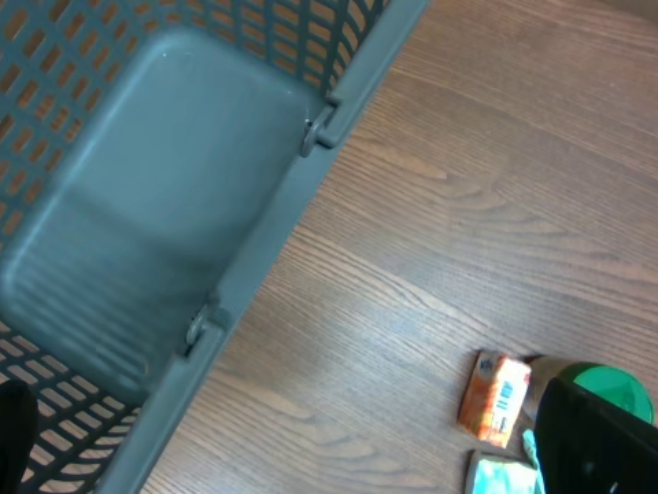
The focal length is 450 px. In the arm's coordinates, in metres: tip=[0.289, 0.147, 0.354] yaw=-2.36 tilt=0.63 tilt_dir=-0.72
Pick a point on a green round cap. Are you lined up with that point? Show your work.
Green round cap: at (607, 382)
Where the gripper would land if lowered straight down: (288, 343)
Gap right in the image ≈ 0.254 m
Gap up in the image ≈ -0.025 m
Image right, in the arm's axes = (cos(yaw), sin(yaw)) = (cos(-2.36), sin(-2.36)) = (-0.710, -0.704)
Image up, in the arm's axes = (-sin(yaw), cos(yaw)) = (0.704, -0.710)
Move = gap right * image right + gap up * image up = 0.254 * (-0.710, -0.704) + (-0.025) * (0.704, -0.710) = (-0.198, -0.161) m
Target = tip + move = (0.289, 0.147) + (-0.198, -0.161) = (0.091, -0.014) m
Length of the move = sqrt((-0.198)^2 + (-0.161)^2) = 0.255 m
Lined up (within 0.02 m)? 0.255 >= 0.02, so no
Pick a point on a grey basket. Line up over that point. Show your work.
Grey basket: at (87, 148)
Where the gripper would land if lowered straight down: (288, 343)
Gap right in the image ≈ -0.211 m
Gap up in the image ≈ 0.197 m
Image right, in the arm's axes = (cos(yaw), sin(yaw)) = (cos(-2.36), sin(-2.36)) = (-0.710, -0.704)
Image up, in the arm's axes = (-sin(yaw), cos(yaw)) = (0.704, -0.710)
Move = gap right * image right + gap up * image up = -0.211 * (-0.710, -0.704) + 0.197 * (0.704, -0.710) = (0.288, 0.009) m
Target = tip + move = (0.289, 0.147) + (0.288, 0.009) = (0.577, 0.156) m
Length of the move = sqrt(0.288^2 + 0.009^2) = 0.288 m
Lined up already (within 0.02 m)? 0.288 >= 0.02, so no
